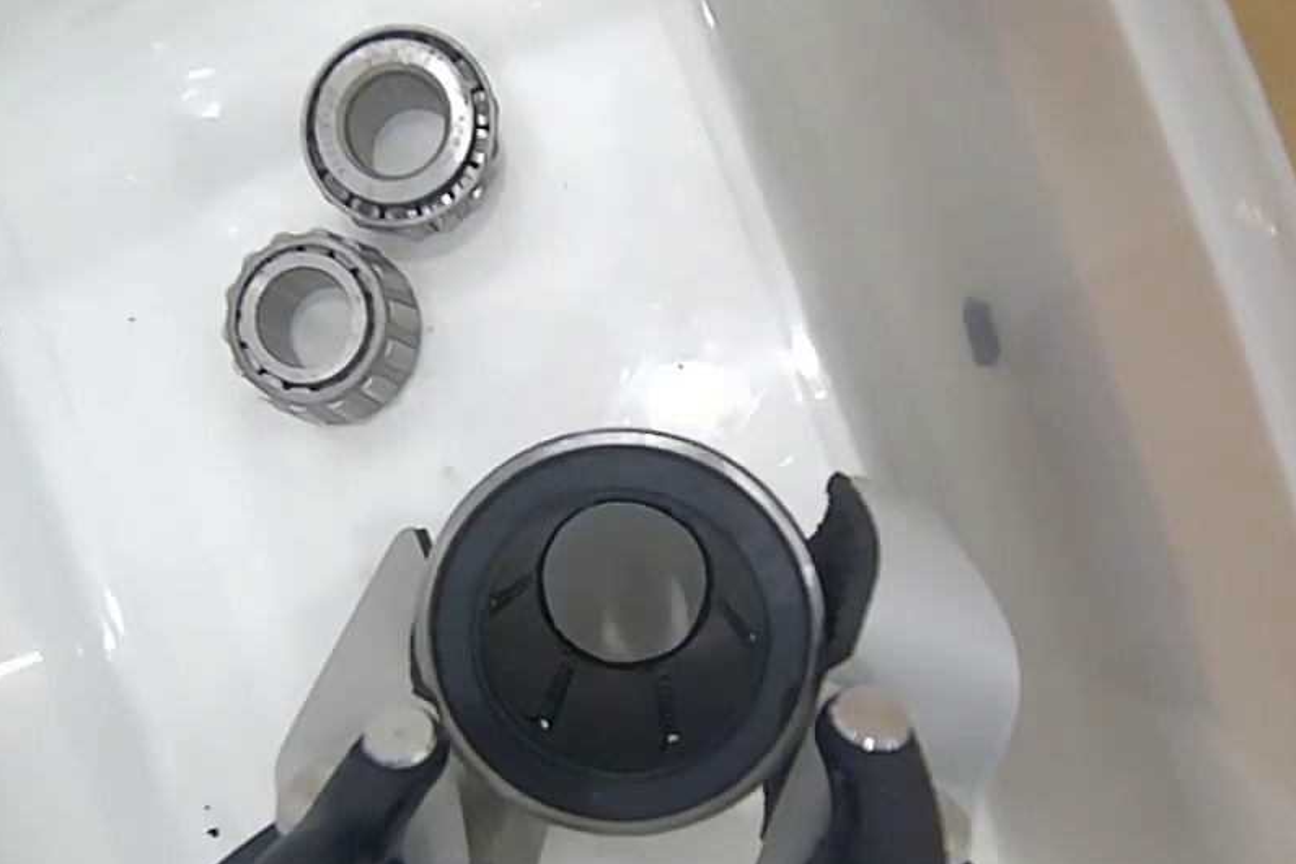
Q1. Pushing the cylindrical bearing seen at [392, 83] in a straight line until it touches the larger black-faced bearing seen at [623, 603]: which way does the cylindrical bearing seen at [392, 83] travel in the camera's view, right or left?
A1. right

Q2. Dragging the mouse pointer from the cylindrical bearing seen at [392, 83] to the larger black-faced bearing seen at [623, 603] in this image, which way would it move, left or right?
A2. right

